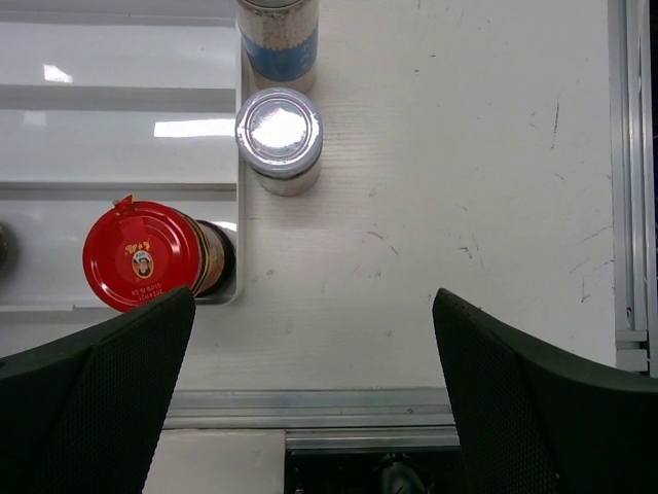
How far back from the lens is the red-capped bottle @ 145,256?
approximately 22.7cm
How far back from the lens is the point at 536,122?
approximately 38.2cm
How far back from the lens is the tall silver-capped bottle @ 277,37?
approximately 27.8cm
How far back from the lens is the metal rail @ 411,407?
approximately 37.6cm
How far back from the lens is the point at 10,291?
approximately 35.4cm
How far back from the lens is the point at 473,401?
approximately 10.9cm
